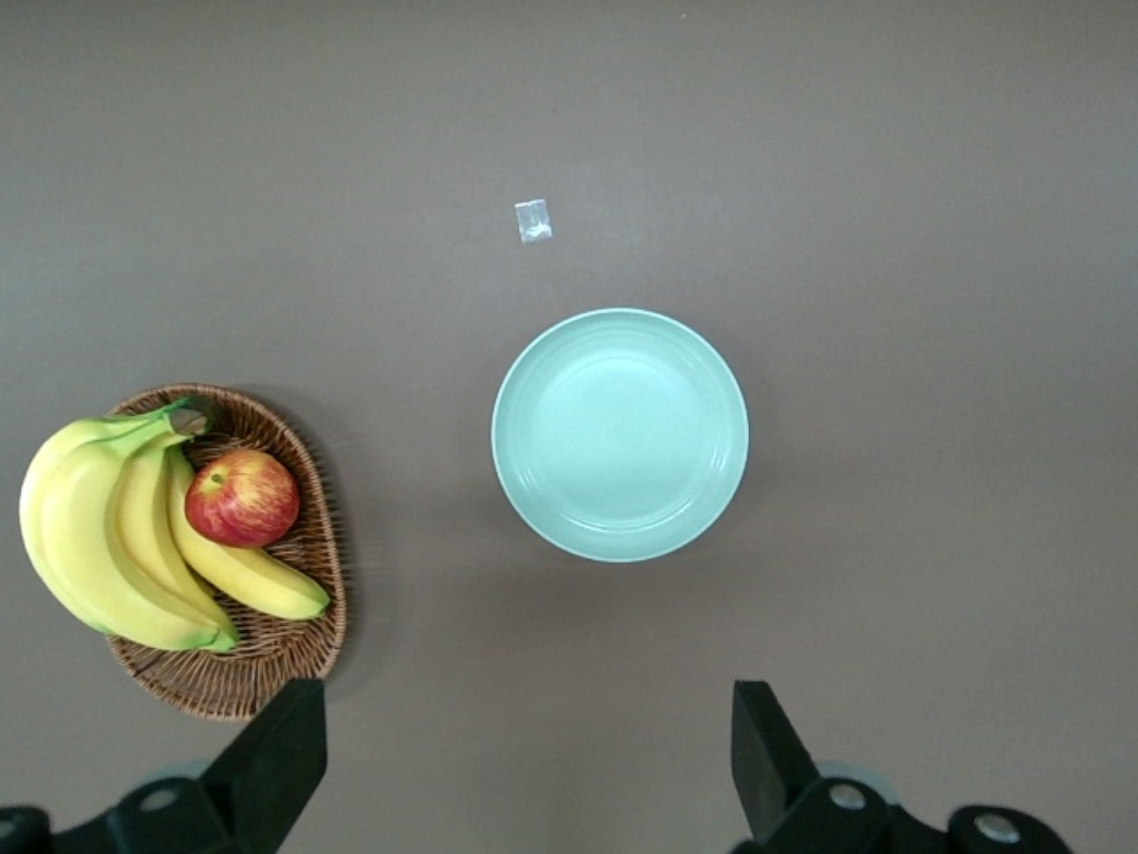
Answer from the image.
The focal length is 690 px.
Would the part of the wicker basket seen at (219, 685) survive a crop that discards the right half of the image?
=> yes
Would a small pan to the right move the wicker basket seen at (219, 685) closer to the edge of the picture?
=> yes
